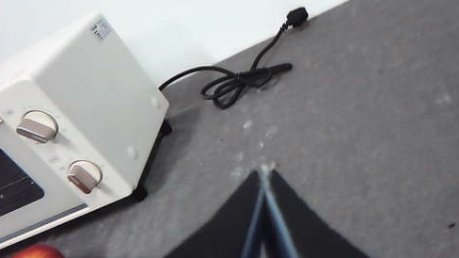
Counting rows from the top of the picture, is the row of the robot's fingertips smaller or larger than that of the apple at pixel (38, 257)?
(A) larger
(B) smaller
B

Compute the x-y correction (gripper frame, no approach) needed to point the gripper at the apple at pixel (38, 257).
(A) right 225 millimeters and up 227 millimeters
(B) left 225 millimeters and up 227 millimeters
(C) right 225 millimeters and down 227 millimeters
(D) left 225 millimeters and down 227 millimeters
D

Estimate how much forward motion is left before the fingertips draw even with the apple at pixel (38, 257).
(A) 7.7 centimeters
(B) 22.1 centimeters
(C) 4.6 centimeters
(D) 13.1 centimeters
B

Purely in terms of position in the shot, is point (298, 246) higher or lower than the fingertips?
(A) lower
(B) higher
A

